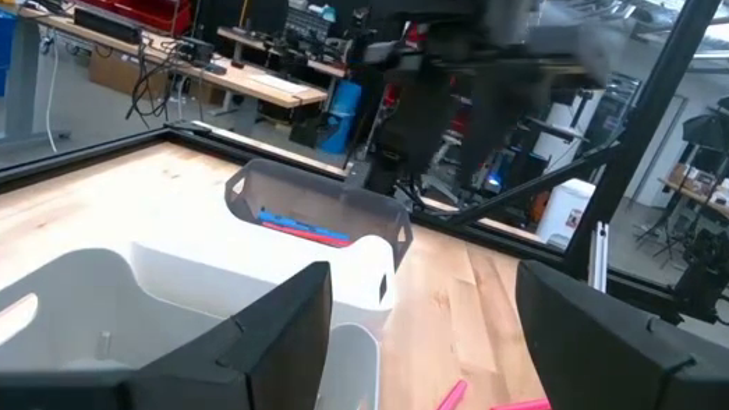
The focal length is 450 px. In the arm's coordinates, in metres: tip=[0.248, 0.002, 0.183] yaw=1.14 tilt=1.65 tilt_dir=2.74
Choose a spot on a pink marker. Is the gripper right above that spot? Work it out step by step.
Pink marker: at (524, 409)
Spot straight below the gripper: below the image
Gap right in the image: about 0.178 m
Gap up in the image: about 0.231 m
Image right, in the arm's axes = (cos(yaw), sin(yaw)) = (cos(1.14), sin(1.14)) = (0.418, 0.909)
Image up, in the arm's axes = (-sin(yaw), cos(yaw)) = (-0.909, 0.418)
Move = gap right * image right + gap up * image up = 0.178 * (0.418, 0.909) + 0.231 * (-0.909, 0.418) = (-0.136, 0.258) m
Goal = tip + move = (0.248, 0.002) + (-0.136, 0.258) = (0.112, 0.260) m
Distance to move = sqrt((-0.136)^2 + 0.258^2) = 0.292 m
Lined up (within 0.02 m)? 0.292 >= 0.02, so no
